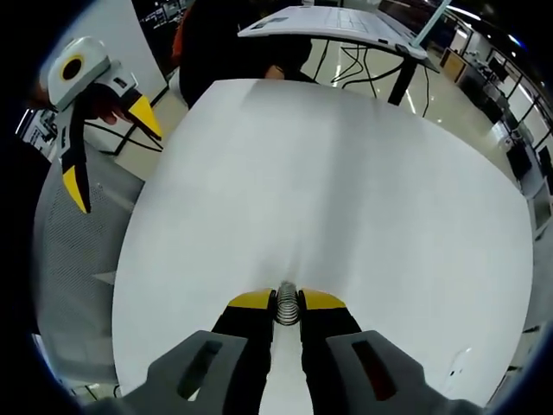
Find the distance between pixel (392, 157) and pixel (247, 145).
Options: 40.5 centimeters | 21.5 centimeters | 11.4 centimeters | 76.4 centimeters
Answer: 21.5 centimeters
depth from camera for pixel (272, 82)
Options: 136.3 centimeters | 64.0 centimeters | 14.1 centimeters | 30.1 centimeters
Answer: 30.1 centimeters
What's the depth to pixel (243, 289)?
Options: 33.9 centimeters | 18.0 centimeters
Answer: 18.0 centimeters
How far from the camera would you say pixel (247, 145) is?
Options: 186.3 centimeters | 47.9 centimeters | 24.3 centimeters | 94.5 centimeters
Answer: 24.3 centimeters
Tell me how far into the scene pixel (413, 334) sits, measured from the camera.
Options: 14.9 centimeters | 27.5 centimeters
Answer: 14.9 centimeters
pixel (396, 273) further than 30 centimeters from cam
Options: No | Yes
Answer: No
